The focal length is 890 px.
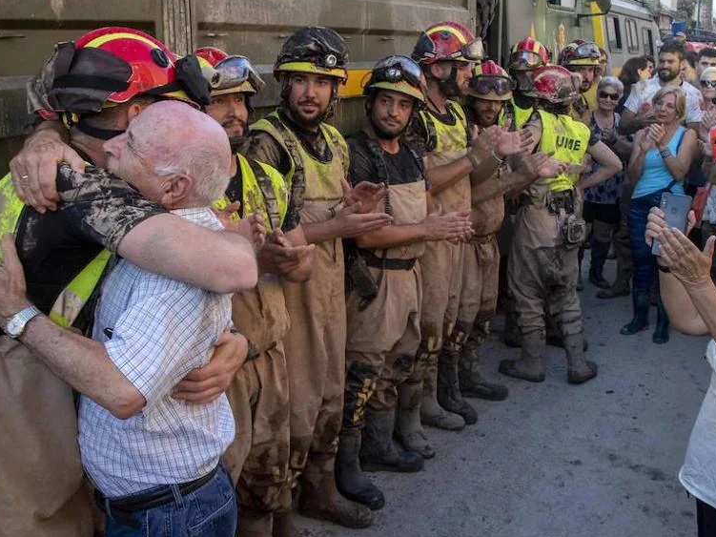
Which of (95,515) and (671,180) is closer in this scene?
(95,515)

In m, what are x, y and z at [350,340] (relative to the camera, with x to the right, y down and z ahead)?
(-0.04, 0.34, 4.23)

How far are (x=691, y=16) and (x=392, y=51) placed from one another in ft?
161

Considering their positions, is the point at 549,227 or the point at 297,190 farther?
the point at 549,227

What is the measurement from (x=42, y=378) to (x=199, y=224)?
63 centimetres

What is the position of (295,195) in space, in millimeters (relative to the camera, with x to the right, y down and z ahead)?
(-252, -294, 3566)

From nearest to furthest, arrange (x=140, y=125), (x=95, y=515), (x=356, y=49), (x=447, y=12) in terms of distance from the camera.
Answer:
(x=140, y=125) < (x=95, y=515) < (x=356, y=49) < (x=447, y=12)

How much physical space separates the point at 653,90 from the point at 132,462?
25.5ft

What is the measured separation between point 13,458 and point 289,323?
4.64 feet

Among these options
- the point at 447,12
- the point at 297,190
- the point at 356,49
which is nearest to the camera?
the point at 297,190

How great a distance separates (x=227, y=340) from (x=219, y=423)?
209mm

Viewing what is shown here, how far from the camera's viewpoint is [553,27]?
7.82 meters

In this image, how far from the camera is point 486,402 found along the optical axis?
556 centimetres

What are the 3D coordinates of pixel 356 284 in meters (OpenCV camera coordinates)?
(-0.01, 0.08, 4.23)

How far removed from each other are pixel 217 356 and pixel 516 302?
410 cm

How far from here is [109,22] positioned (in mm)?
2979

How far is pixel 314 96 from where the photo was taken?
11.9ft

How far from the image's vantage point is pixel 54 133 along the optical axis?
2.29 metres

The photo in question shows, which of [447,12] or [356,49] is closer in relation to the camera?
[356,49]

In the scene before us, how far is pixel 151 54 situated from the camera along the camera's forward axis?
2.35 meters

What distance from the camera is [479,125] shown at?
558 centimetres

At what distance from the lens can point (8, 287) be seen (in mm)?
2007

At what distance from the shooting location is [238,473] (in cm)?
307
